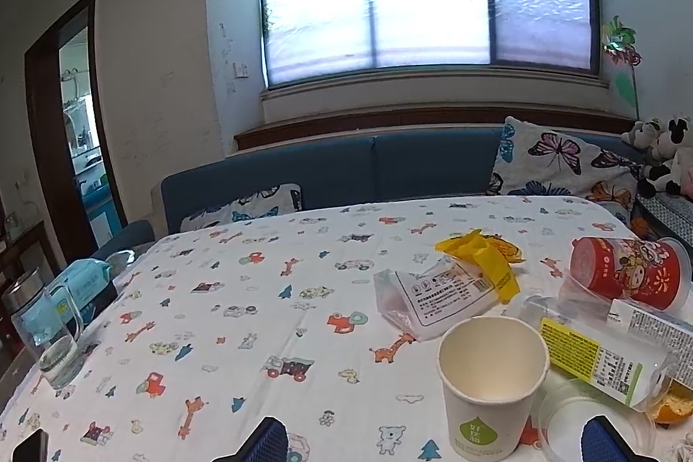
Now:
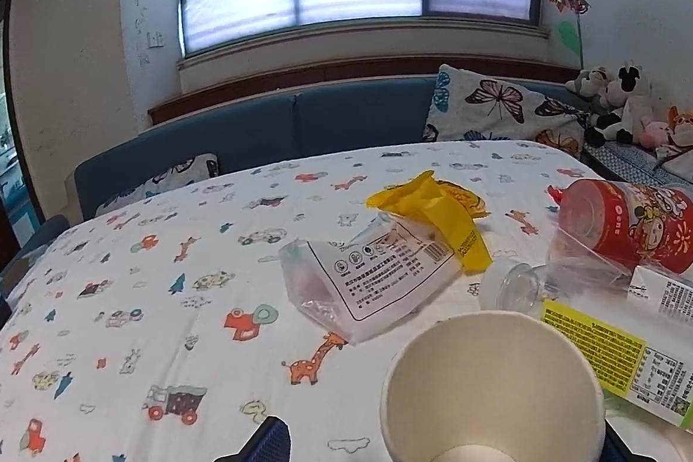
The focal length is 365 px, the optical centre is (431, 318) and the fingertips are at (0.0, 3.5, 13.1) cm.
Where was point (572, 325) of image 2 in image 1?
[558, 334]
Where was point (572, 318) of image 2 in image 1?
[557, 329]
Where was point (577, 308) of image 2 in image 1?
[562, 323]
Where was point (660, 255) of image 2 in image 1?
[643, 293]
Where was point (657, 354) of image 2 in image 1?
[607, 352]
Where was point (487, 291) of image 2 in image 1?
[510, 313]
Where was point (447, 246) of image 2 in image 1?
[490, 282]
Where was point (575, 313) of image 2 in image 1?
[560, 326]
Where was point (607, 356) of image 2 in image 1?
[578, 354]
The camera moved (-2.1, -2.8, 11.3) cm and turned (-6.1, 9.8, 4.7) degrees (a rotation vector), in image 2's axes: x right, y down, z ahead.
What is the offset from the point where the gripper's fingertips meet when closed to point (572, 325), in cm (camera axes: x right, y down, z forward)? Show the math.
Same point in image 1: (558, 334)
Lens distortion: small
With the camera's turn undone = (558, 334) rotated by (6.1, -9.8, -4.7) degrees = (491, 288)
Shift in x = 491 − 572 = -81 px
Pixels from centre = 491 − 431 = 60 px
Depth = (focal length × move right − pixels from centre × move ahead) / shift = (365 × (-2.1) − 60 × 11.3) / (-81) = (-766.5 − 678) / (-81) = -1444.5 / (-81) = 17.8 cm
Right of the camera ≈ 7.3 cm
Down from the camera ≈ 0.3 cm
Offset = (right, down, depth) − fingertips = (7.3, 0.3, 17.8) − (0.0, 3.5, 13.1) = (7.3, -3.2, 4.7) cm
Would the fingertips close on that exact spot? no
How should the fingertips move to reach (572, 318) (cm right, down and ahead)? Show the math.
Same point in image 1: (557, 329)
Lens distortion: small
With the camera's turn undone = (557, 329) rotated by (6.1, -9.8, -4.7) degrees = (490, 283)
Shift in x = 490 − 572 = -82 px
Pixels from centre = 490 − 431 = 59 px
Depth = (focal length × move right − pixels from centre × move ahead) / shift = (365 × (-2.1) − 59 × 11.3) / (-82) = (-766.5 − 666.7) / (-82) = -1433.2 / (-82) = 17.5 cm
Right of the camera ≈ 7.1 cm
Down from the camera ≈ 0.0 cm
Offset = (right, down, depth) − fingertips = (7.1, 0.0, 17.5) − (0.0, 3.5, 13.1) = (7.1, -3.5, 4.4) cm
Would the fingertips close on that exact spot? no
